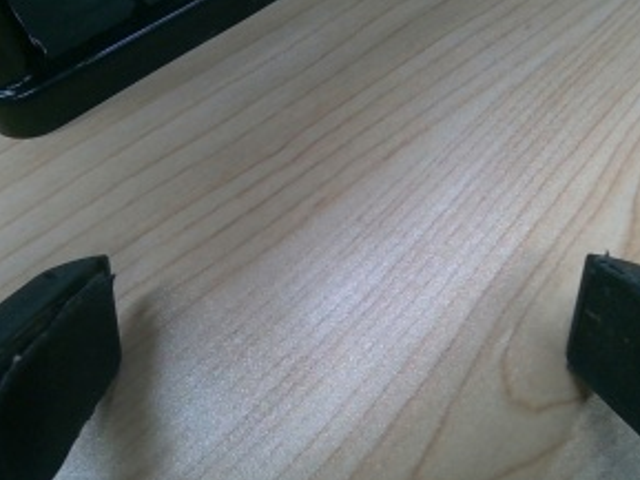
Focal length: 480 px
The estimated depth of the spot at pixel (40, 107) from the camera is 11.4 centimeters.
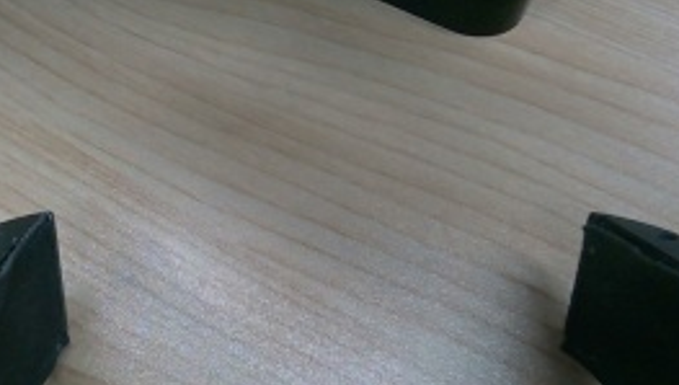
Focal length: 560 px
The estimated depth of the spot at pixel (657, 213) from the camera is 11.7 centimeters.
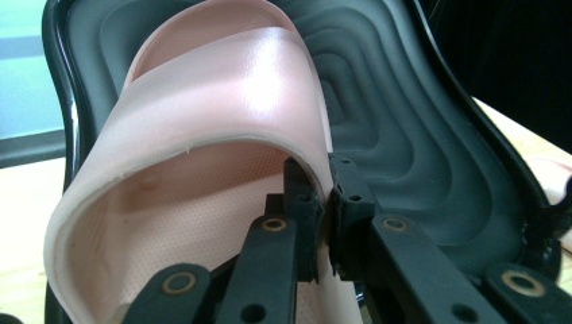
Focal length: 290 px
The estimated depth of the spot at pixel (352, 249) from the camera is 7.8 centimeters.
